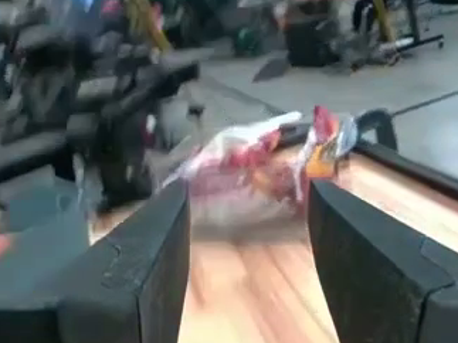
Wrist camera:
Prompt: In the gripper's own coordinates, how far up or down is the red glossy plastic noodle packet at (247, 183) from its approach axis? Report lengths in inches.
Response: 7.8 in down

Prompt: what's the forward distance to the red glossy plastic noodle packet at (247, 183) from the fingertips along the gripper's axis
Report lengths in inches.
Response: 14.5 in

